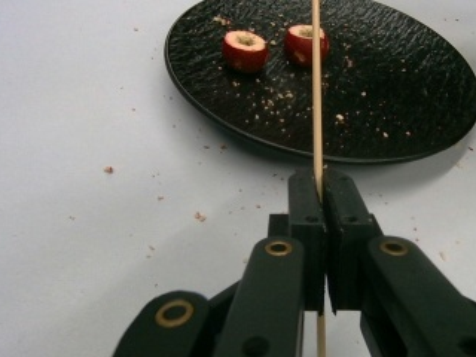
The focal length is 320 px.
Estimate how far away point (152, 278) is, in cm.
13.1
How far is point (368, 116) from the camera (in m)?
0.20
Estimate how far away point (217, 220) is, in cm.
15.1
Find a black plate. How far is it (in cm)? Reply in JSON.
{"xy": [400, 85], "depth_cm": 22.6}
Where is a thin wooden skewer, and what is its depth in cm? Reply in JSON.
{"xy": [320, 182], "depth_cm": 9.3}
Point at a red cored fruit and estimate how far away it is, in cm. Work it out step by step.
Pixel: (246, 49)
Opposite edges: (222, 52), (268, 52)
Apparent size = 268 - 222 = 46 px
True size: about 2.9 cm
Depth = focal length * true size / apparent size = 320 * 2.9 / 46 = 20.2 cm
